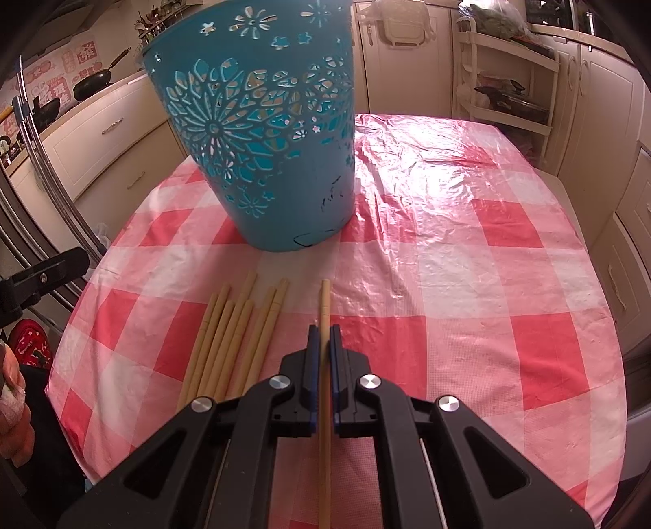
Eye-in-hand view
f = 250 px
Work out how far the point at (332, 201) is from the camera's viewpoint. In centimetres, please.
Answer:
approx. 15.6 centimeters
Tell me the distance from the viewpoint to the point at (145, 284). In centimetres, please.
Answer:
approx. 18.0 centimeters
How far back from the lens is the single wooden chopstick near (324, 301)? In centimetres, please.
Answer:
approx. 14.2 centimeters
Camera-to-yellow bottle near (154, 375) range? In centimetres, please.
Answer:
can't see any yellow bottle
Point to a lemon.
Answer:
no lemon in view
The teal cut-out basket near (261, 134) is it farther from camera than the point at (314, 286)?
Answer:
no
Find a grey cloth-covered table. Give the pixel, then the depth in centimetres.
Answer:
not in this picture
